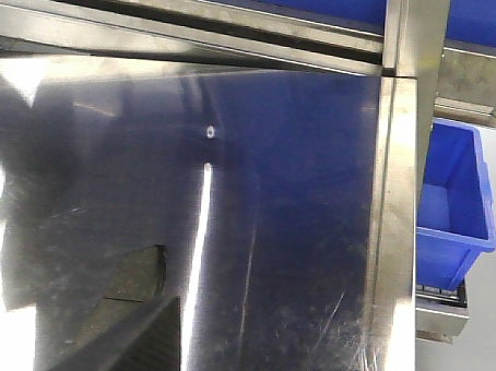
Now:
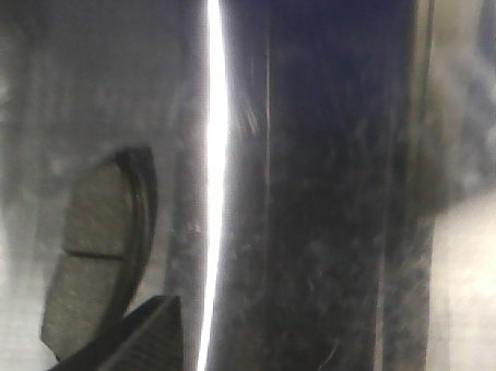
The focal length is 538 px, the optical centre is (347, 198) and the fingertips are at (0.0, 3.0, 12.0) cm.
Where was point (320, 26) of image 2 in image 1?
[302, 189]
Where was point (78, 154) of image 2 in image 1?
[125, 246]
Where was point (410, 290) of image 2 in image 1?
[348, 340]
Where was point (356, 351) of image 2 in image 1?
out of view
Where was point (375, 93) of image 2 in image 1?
[334, 224]
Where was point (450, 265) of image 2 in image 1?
[378, 326]
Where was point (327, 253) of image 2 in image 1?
[291, 314]
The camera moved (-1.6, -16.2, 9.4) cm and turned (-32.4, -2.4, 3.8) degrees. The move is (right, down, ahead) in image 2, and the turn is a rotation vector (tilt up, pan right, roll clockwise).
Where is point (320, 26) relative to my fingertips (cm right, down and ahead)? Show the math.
Match in image 1: (302, 189)
Lens distortion: small
Corrected for the turn = (302, 189) rotated by (32.4, 2.4, -3.8) degrees = (306, -152)
Disparity in y = -152 - 26 = -178 px
Pixels from centre = -152 - 198 = -350 px
Depth = (focal length * move down - pixels from centre * move ahead) / disparity = (538 * (-16.2) - (-350) * 9.4) / (-178) = (-8715.6 - (-3290)) / (-178) = -5425.6 / (-178) = 30.5 cm
Right of the camera = (x - centre x) * depth / focal length = (320 - 347) * 30.5 / 538 = -1.5 cm
Down from the camera = (y - centre y) * depth / focal length = (26 - 198) * 30.5 / 538 = -9.8 cm
From the fingertips = (right, down, depth) - fingertips = (-1.5, -9.8, 30.5) - (0.0, 3.0, 12.0) = (-1.5, -12.8, 18.5) cm
Would the fingertips close on that exact spot? no
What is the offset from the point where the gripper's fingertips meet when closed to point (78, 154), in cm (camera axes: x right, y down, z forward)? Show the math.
Match in image 1: (125, 246)
Lens distortion: small
Corrected for the turn = (125, 246) rotated by (32.4, 2.4, -3.8) degrees = (122, -61)
Disparity in y = -61 - 154 = -215 px
Pixels from centre = -61 - 198 = -259 px
Depth = (focal length * move down - pixels from centre * move ahead) / disparity = (538 * (-16.2) - (-259) * 9.4) / (-215) = (-8715.6 - (-2434.6)) / (-215) = -6281 / (-215) = 29.2 cm
Right of the camera = (x - centre x) * depth / focal length = (78 - 347) * 29.2 / 538 = -14.6 cm
Down from the camera = (y - centre y) * depth / focal length = (154 - 198) * 29.2 / 538 = -2.4 cm
From the fingertips = (right, down, depth) - fingertips = (-14.6, -2.4, 29.2) - (0.0, 3.0, 12.0) = (-14.6, -5.4, 17.2) cm
Would the fingertips close on that exact spot? no
